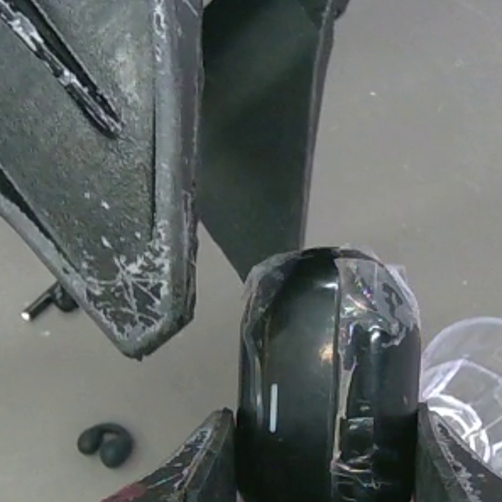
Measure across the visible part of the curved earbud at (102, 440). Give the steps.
Real size ≈ 2.6 cm
Opposite edges: (84, 430), (129, 454)
Size in the image = √((129 − 84)² + (454 − 430)²) = 51 px
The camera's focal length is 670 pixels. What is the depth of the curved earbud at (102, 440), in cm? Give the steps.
Distance from the camera = focal length × real size ÷ size in the image = 670 × 2.6 ÷ 51 = 34.2 cm
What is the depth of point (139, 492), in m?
0.102
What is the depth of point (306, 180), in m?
0.184
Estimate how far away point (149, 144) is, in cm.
10.1
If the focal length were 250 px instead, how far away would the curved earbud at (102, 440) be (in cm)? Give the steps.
Distance from the camera = focal length × real size ÷ size in the image = 250 × 2.6 ÷ 51 = 12.7 cm
